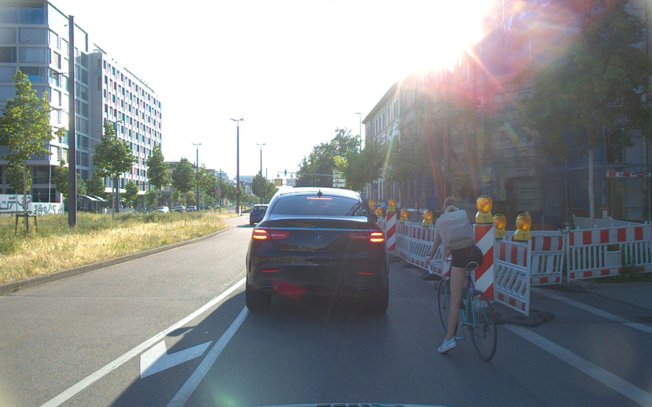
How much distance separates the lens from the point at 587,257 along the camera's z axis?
11.1m

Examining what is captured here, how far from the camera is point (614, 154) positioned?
18.3 m

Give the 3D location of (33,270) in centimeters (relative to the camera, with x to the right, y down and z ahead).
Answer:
(-555, 125, 1020)

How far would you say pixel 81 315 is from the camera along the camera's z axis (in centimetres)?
722

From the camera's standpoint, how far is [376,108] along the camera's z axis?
63.0m

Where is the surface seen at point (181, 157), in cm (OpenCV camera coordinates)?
(-1372, -375, 5022)

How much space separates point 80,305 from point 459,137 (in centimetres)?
1288

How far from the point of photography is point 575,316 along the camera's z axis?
7.81 m

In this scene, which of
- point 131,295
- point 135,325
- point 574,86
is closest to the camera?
point 135,325

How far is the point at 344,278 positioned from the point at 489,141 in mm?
11579

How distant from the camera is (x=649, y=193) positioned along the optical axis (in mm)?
15900

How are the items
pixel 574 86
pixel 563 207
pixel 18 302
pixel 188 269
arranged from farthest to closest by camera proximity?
1. pixel 563 207
2. pixel 188 269
3. pixel 574 86
4. pixel 18 302

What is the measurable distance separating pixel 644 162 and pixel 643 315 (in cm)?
964

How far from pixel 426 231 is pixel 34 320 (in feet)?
26.6

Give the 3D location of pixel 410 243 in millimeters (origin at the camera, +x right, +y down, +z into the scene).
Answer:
(1972, 1018, 13689)

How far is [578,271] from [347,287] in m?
5.61

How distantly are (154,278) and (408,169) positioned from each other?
2308 cm

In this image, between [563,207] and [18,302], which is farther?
[563,207]

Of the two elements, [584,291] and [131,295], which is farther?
[584,291]

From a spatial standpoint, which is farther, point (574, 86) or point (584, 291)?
point (574, 86)

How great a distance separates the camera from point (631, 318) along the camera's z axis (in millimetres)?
7769

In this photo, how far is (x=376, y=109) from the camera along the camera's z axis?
210 ft

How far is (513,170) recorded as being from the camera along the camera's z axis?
16.5 meters
